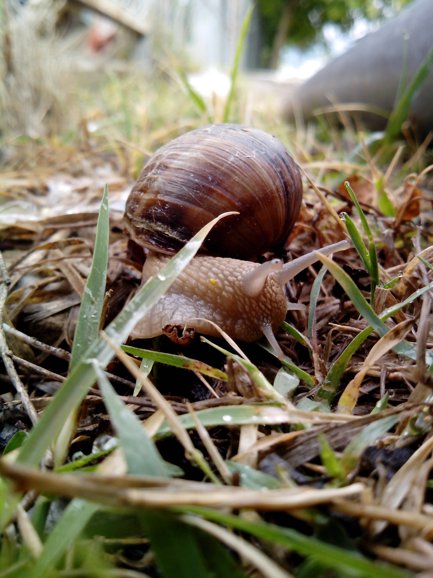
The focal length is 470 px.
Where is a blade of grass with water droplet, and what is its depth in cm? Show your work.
Pixel: (103, 352)
Edge pixels: (19, 461), (225, 213)
Apparent size = √((225 - 19)² + (461 - 213)²) = 322 px
Real size ≈ 4.2 cm
Distance = focal length · real size / apparent size = 470 · 4.2 / 322 = 6.1 cm
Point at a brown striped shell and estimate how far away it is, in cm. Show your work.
Pixel: (215, 192)
Edge pixels: (126, 206), (300, 180)
Apparent size = √((300 - 126)² + (206 - 180)²) = 176 px
Real size ≈ 3.5 cm
Distance = focal length · real size / apparent size = 470 · 3.5 / 176 = 9.3 cm
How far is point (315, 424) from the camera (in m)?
0.065
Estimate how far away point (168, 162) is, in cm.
9.4
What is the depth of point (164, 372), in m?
0.083
